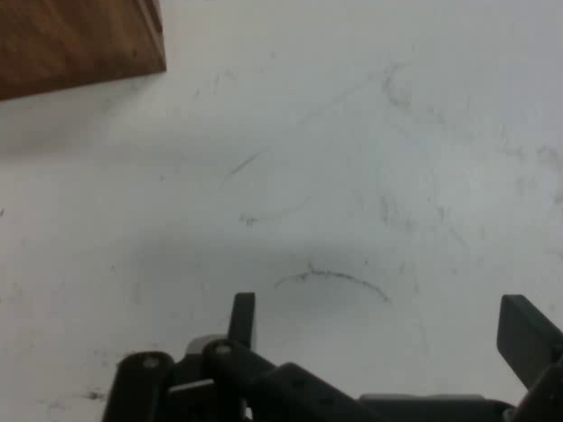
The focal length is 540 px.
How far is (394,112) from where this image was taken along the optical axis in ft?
1.193

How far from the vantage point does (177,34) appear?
0.392m

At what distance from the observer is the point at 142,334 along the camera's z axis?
0.324 meters

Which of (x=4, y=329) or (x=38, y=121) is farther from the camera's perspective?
(x=38, y=121)

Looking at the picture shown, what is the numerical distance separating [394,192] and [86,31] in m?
0.212

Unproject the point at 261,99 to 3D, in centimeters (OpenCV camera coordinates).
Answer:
(-1.3, -7.6, 37.1)

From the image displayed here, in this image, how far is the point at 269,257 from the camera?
13.18 inches

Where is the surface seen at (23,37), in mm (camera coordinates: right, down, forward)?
(-152, -103, 327)

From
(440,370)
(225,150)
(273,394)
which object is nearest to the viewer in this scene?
(273,394)

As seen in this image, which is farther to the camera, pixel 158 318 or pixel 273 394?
pixel 158 318

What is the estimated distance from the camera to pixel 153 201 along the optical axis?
13.79 inches

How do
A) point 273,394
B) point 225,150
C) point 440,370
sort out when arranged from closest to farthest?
point 273,394
point 440,370
point 225,150

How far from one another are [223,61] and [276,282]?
161 mm

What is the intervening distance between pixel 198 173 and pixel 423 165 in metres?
0.145

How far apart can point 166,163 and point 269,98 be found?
0.082 m

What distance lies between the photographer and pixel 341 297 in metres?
0.325

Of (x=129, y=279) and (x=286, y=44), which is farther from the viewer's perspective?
(x=286, y=44)

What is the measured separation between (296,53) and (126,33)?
0.114 metres

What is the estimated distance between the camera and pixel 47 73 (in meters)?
0.361

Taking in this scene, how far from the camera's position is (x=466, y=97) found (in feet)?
1.197

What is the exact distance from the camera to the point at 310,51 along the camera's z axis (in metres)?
0.382

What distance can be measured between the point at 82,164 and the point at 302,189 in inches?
5.72

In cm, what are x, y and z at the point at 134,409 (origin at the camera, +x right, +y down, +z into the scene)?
(-2.8, 3.8, 10.5)
